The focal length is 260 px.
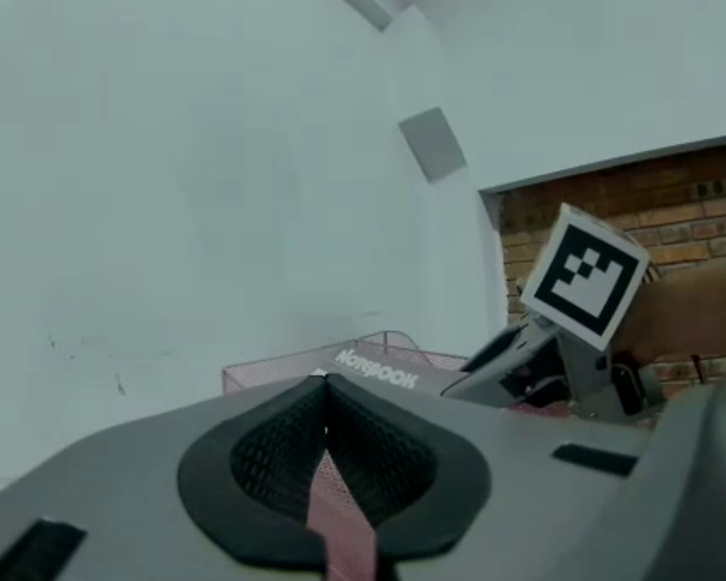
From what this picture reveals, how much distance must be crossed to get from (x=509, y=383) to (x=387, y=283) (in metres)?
0.43

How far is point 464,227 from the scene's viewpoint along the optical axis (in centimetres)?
76.3

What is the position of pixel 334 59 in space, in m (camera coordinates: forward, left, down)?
(0.496, 0.054, -0.578)

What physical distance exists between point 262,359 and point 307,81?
54.7 cm

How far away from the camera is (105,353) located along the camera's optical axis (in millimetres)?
202

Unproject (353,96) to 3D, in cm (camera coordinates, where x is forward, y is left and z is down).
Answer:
(54.5, 1.1, -48.5)

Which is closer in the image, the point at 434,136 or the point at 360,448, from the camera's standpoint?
the point at 360,448

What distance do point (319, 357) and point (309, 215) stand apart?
24.0 cm

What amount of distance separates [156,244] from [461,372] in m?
0.36

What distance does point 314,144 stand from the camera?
0.44 metres

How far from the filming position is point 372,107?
603 mm

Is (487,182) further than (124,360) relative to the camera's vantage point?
Yes

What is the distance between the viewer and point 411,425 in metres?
0.08

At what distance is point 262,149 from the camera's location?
0.36 m

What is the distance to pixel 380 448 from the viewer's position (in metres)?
0.08

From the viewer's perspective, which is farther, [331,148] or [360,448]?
[331,148]

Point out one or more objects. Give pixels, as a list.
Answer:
- pink mesh wall [339, 533]

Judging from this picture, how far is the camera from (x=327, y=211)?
0.47 meters
